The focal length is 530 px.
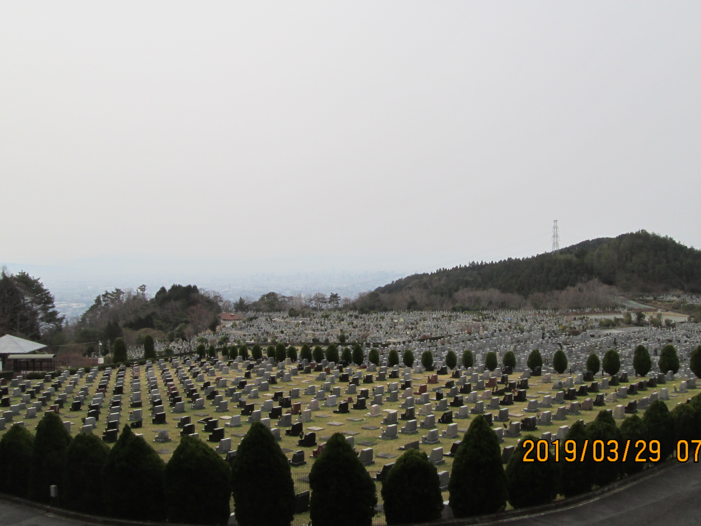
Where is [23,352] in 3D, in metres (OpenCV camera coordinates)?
(-19.95, 5.48, 32.22)

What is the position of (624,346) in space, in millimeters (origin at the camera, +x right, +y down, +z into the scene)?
(18087, 5522, 35719)

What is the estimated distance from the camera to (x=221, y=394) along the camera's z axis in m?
22.2

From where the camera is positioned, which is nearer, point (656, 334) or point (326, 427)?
point (326, 427)

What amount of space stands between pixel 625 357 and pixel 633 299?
167ft

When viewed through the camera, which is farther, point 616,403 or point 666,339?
point 666,339

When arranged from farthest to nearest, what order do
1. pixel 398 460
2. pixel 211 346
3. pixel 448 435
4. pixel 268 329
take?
1. pixel 268 329
2. pixel 211 346
3. pixel 448 435
4. pixel 398 460

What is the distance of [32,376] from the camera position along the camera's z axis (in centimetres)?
2859

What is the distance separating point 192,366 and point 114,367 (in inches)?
226

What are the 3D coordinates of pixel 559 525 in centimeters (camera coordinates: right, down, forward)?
(351, 441, 907)

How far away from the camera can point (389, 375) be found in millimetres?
28128

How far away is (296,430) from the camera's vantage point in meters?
15.8

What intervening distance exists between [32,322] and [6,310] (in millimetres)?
3247

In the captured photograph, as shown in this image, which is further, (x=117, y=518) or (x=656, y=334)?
(x=656, y=334)

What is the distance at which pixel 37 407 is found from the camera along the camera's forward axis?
20.4 metres

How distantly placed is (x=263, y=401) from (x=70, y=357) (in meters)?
26.2

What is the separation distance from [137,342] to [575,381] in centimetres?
4330

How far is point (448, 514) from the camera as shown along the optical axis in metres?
9.38

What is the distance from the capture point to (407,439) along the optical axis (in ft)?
50.6

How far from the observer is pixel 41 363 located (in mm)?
32492

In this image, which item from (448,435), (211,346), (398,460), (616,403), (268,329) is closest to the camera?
(398,460)

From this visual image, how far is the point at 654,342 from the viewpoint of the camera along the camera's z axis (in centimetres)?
3744

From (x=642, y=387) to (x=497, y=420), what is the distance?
9.49 metres
